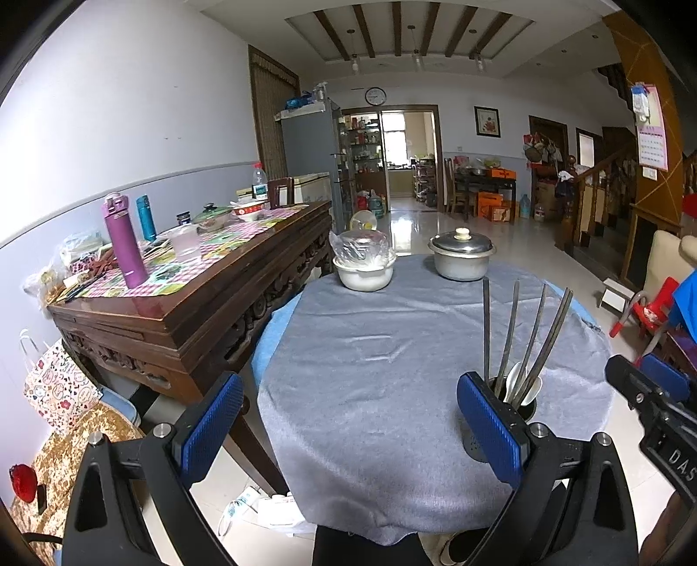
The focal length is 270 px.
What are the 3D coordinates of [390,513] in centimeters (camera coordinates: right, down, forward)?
(5.5, 27.3, 25.5)

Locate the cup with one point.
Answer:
(519,403)

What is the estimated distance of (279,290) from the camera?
2.379 feet

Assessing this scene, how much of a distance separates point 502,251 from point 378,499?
2.961 m

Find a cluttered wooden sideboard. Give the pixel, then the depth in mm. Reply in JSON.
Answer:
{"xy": [183, 279], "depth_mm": 445}

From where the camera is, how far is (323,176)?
8.004ft

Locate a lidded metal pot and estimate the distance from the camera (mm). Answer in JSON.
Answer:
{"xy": [462, 257], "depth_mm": 704}

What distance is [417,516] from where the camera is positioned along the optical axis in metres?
0.249

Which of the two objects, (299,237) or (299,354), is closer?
(299,354)

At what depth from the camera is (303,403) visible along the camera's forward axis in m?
0.425

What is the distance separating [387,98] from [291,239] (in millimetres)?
4526

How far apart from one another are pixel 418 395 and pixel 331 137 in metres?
3.056

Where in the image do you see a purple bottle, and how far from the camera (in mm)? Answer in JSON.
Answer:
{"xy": [124, 240], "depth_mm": 417}

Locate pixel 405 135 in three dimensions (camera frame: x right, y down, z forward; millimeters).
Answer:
(1071, -3054, 4243)

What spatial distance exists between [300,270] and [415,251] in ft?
6.958

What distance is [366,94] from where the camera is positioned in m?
3.716

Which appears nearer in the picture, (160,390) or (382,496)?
(382,496)

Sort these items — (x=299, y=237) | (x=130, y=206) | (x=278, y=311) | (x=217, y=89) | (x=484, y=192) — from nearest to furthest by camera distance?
(x=278, y=311) → (x=299, y=237) → (x=130, y=206) → (x=217, y=89) → (x=484, y=192)

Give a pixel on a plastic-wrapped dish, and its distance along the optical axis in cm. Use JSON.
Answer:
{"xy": [364, 266], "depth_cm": 70.6}

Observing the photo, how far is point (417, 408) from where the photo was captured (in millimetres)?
394

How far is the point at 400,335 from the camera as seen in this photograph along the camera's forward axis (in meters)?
0.568

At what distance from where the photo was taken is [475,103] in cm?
341.2
